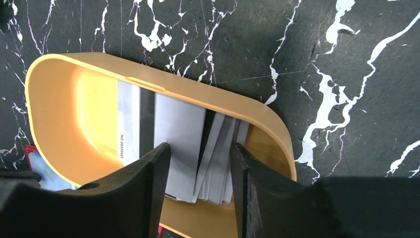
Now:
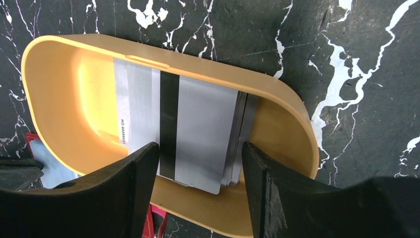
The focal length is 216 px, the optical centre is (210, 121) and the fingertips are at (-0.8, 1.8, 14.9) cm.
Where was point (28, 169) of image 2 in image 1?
[26, 181]
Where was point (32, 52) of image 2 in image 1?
[37, 68]
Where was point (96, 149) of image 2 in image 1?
[94, 162]
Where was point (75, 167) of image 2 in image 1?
[73, 179]
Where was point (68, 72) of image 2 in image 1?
[69, 87]
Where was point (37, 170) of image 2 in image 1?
[34, 182]
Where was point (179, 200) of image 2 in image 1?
[172, 216]
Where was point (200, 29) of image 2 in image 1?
[201, 54]
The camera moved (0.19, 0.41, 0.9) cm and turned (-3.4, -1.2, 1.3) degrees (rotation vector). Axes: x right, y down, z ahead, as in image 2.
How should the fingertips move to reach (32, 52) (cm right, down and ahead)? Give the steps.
Match in image 1: (37, 68)
Lens distortion: small
Corrected for the turn = (37, 68) rotated by (3.4, 1.2, -1.3) degrees = (40, 59)
Shift in x = 40 - 32 = 8 px, too small to triangulate
Estimated depth ≈ 13.1 cm
Right of the camera = (x - centre x) × depth / focal length = (32 - 210) × 13.1 / 216 = -10.8 cm
Down from the camera = (y - centre y) × depth / focal length = (52 - 121) × 13.1 / 216 = -4.2 cm
Offset = (right, down, depth) - fingertips = (-10.8, -4.2, 13.1) - (-0.8, 1.8, 14.9) = (-10.0, -6.0, -1.8) cm
Is that point where the fingertips would close? no
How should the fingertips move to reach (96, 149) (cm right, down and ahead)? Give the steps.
Match in image 1: (94, 162)
Lens distortion: small
Corrected for the turn = (94, 162) rotated by (3.4, 1.2, -1.3) degrees = (102, 151)
Shift in x = 102 - 96 = 6 px, too small to triangulate
Estimated depth ≈ 18.5 cm
Right of the camera = (x - centre x) × depth / focal length = (96 - 210) × 18.5 / 216 = -9.8 cm
Down from the camera = (y - centre y) × depth / focal length = (149 - 121) × 18.5 / 216 = 2.4 cm
Offset = (right, down, depth) - fingertips = (-9.8, 2.4, 18.5) - (-0.8, 1.8, 14.9) = (-9.0, 0.6, 3.6) cm
Is that point where the fingertips would close? no
